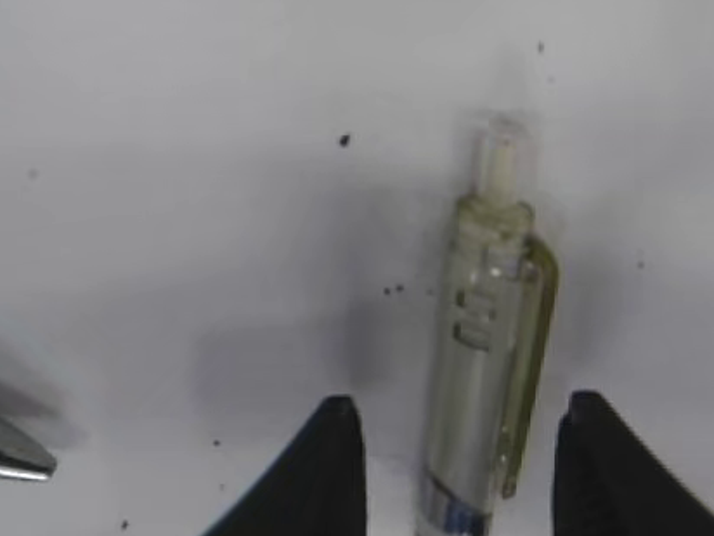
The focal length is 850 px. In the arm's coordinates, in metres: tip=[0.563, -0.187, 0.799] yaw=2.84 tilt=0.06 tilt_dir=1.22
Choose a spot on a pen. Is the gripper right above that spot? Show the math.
Pen: at (482, 328)
Where the gripper would land: (455, 410)
Error right in the image ≈ 0.003 m
Error up in the image ≈ 0.014 m
Image right, in the arm's axes = (cos(yaw), sin(yaw)) = (cos(2.84), sin(2.84)) = (-0.955, 0.297)
Image up, in the arm's axes = (-sin(yaw), cos(yaw)) = (-0.297, -0.955)
Move = error right × image right + error up × image up = 0.003 × (-0.955, 0.297) + 0.014 × (-0.297, -0.955) = (-0.007, -0.012) m
Goal = tip + move = (0.563, -0.187) + (-0.007, -0.012) = (0.556, -0.199) m
Distance to move = √((-0.007)² + (-0.012)²) = 0.014 m
Lined up (within 0.02 m)? 0.014 < 0.02, so yes
